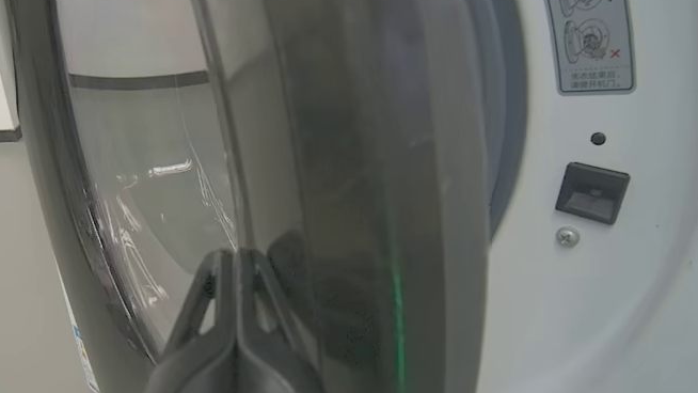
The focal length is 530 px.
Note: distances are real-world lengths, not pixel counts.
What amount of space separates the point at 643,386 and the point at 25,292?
34.52 inches

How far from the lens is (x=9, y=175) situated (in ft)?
3.891

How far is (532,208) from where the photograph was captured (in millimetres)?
237

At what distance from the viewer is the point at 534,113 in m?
0.223

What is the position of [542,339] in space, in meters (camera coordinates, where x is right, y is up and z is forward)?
(0.081, -0.062, 0.256)

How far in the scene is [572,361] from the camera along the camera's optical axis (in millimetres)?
248

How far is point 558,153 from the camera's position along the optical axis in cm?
22.4

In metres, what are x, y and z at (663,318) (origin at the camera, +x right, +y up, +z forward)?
(0.105, -0.042, 0.211)

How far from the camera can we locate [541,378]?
261 mm

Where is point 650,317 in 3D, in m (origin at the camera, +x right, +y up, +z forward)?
(0.104, -0.042, 0.216)

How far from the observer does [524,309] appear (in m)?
0.256

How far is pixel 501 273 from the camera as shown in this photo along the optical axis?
0.840 feet

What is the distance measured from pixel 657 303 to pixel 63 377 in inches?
27.36

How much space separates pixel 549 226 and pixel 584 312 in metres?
0.037

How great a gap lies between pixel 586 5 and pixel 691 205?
7.3 centimetres

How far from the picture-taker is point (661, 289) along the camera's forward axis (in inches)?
8.31
